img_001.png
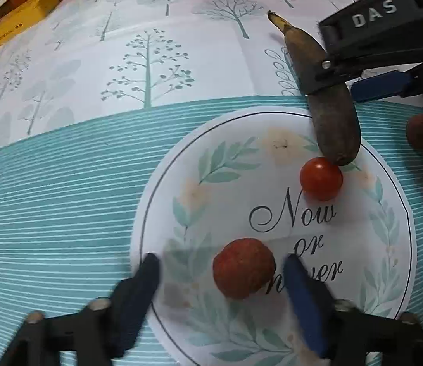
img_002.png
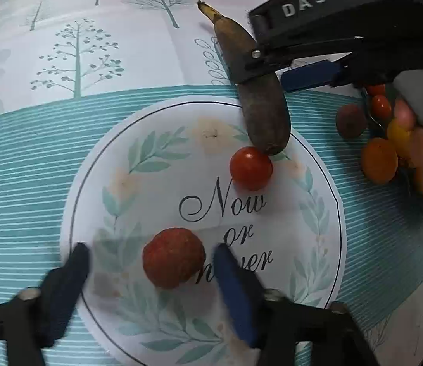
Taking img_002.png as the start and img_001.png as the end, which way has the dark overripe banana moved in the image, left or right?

right

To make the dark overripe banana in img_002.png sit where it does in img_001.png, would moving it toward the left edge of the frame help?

no

